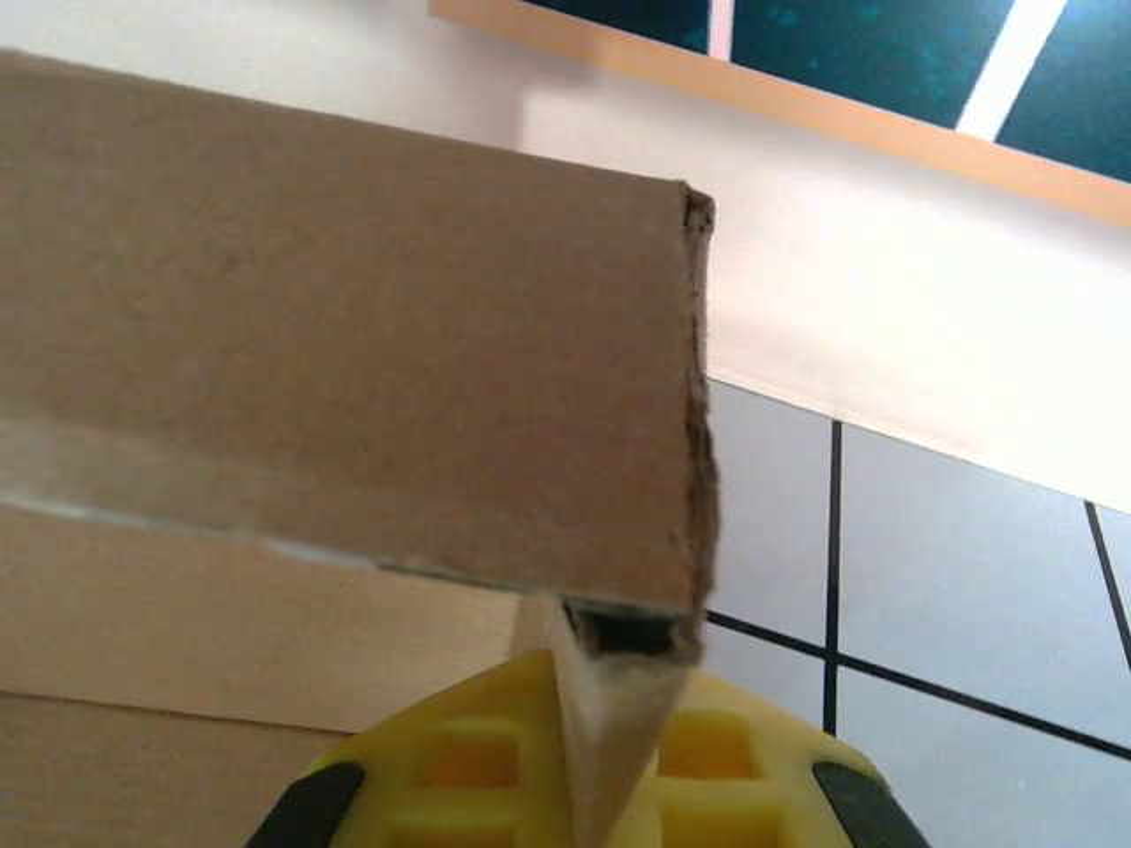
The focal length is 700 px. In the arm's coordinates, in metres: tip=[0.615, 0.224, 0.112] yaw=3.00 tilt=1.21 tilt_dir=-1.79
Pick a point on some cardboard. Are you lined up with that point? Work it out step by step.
Cardboard: pixel (327, 336)
Going straight down, the gripper lands at: (580, 688)
Offset right in the picture: about -0.030 m
Offset up in the picture: about 0.008 m
Picture right, in the arm's axes = (cos(yaw), sin(yaw)) = (cos(3.00), sin(3.00)) = (-0.990, 0.141)
Picture up, in the arm's axes = (-sin(yaw), cos(yaw)) = (-0.141, -0.990)
Move = offset right * picture right + offset up * picture up = -0.030 * (-0.990, 0.141) + 0.008 * (-0.141, -0.990) = (0.029, -0.012) m
New position = tip + move = (0.615, 0.224) + (0.029, -0.012) = (0.644, 0.212) m
Length of the move = sqrt(0.029^2 + (-0.012)^2) = 0.031 m
Lined up (within 0.02 m)? 0.031 >= 0.02, so no
